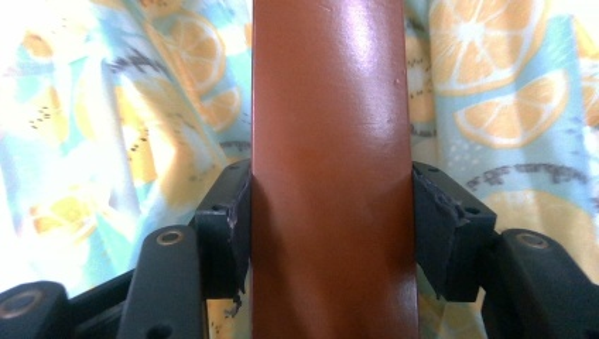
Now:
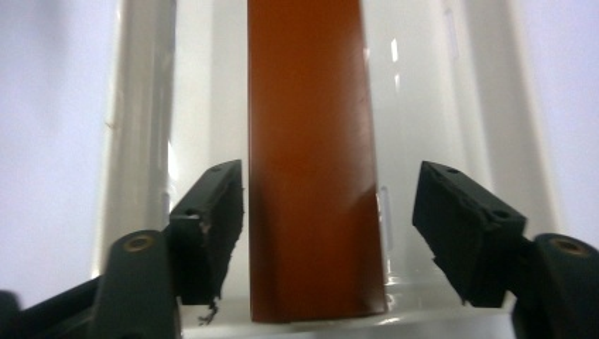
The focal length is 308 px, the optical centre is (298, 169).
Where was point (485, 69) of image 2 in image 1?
out of view
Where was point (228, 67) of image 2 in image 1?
out of view
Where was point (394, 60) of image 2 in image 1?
out of view
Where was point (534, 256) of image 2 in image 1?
on the gripper
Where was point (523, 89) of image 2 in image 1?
out of view
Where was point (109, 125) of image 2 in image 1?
out of view
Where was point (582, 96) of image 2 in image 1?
out of view
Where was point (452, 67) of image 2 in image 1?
out of view
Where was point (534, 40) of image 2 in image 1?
out of view
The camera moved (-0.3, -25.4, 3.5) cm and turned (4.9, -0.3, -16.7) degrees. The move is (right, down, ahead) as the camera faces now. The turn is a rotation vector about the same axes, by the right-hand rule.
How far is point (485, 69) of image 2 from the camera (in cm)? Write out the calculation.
Same point in image 1: out of view, so can't triangulate
Estimated depth: about 18.2 cm
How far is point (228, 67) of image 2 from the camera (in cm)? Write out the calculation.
Same point in image 1: out of view, so can't triangulate
Estimated depth: about 17.9 cm
